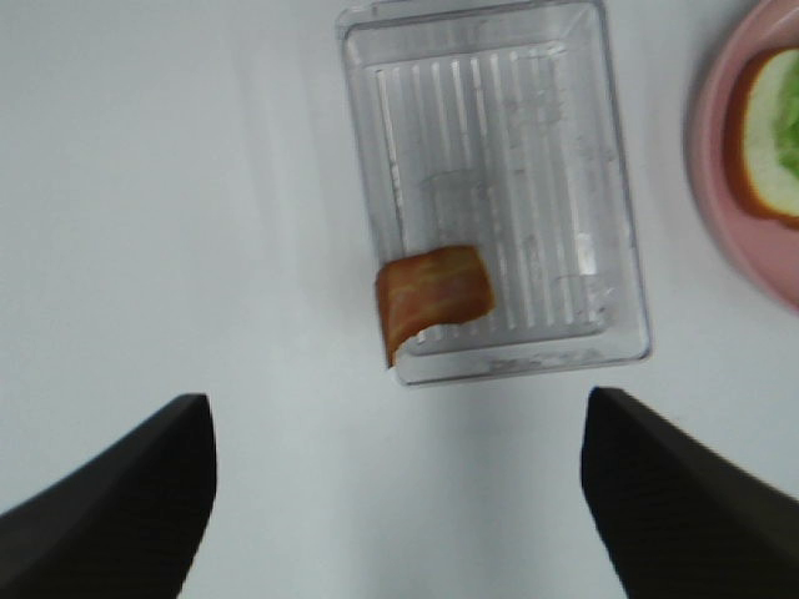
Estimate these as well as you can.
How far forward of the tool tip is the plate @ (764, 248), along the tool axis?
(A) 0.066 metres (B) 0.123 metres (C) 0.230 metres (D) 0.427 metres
(C)
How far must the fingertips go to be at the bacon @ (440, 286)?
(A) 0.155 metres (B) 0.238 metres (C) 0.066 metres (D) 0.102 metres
(B)
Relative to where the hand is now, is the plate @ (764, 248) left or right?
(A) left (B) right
(B)
